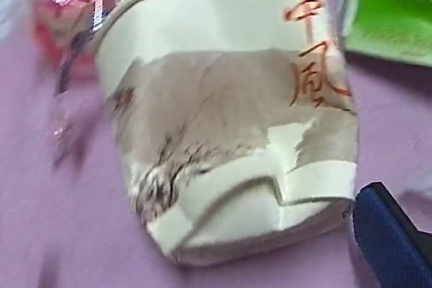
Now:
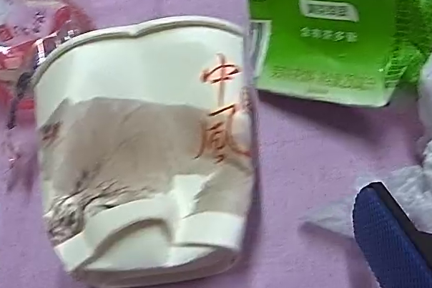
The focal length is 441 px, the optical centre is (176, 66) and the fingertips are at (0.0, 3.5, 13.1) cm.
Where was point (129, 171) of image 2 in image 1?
[217, 130]
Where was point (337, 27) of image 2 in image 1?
out of view
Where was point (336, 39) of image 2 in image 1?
[431, 1]
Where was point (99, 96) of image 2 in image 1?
[173, 51]
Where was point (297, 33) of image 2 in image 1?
out of view
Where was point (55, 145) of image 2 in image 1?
[131, 113]
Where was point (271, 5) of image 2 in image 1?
out of view
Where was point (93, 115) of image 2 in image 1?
[169, 73]
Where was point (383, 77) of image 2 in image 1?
out of view
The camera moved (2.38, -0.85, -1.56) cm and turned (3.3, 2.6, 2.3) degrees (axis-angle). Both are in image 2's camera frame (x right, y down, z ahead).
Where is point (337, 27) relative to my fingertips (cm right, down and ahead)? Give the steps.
Same point in image 1: out of view, so can't triangulate
Estimated depth ≈ 15.7 cm
Right of the camera ≈ 6.0 cm
Down from the camera ≈ -1.5 cm
Offset = (right, down, depth) − fingertips = (6.0, -1.5, 15.7) − (0.0, 3.5, 13.1) = (6.0, -5.0, 2.6) cm
Would closing now pinch that exact spot? no
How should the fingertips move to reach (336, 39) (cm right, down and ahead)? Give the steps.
Same point in image 1: (431, 1)
Lens distortion: too large to triangulate
Estimated depth ≈ 15.8 cm
Right of the camera ≈ 6.0 cm
Down from the camera ≈ -1.0 cm
Offset = (right, down, depth) − fingertips = (6.0, -1.0, 15.8) − (0.0, 3.5, 13.1) = (6.0, -4.5, 2.7) cm
Would closing now pinch that exact spot? no
